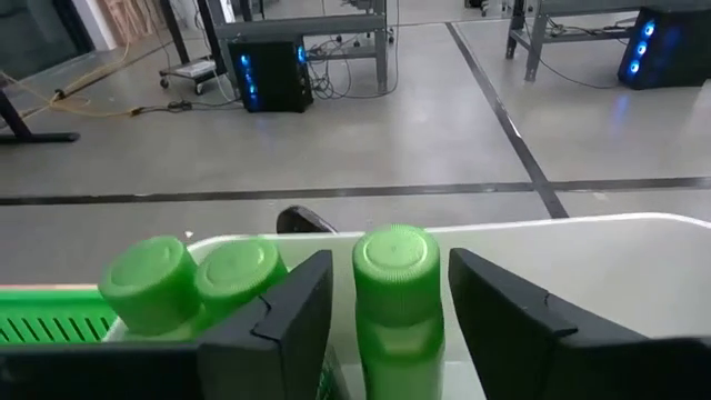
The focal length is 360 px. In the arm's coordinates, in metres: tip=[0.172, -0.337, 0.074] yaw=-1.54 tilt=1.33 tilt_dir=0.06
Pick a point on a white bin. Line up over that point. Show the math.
White bin: pixel (600, 250)
Where the gripper would land: (397, 260)
Error right in the picture ≈ 0.071 m
Error up in the picture ≈ 0.015 m
Picture right, in the arm's axes = (cos(yaw), sin(yaw)) = (cos(-1.54), sin(-1.54)) = (0.031, -1.000)
Picture up, in the arm's axes = (-sin(yaw), cos(yaw)) = (1.000, 0.031)
Move = error right × picture right + error up × picture up = 0.071 × (0.031, -1.000) + 0.015 × (1.000, 0.031) = (0.017, -0.071) m
Target = tip + move = (0.172, -0.337) + (0.017, -0.071) = (0.189, -0.408) m
Length of the move = √(0.017² + (-0.071)²) = 0.073 m
Lined up already (within 0.02 m)? 0.073 ≥ 0.02, so no
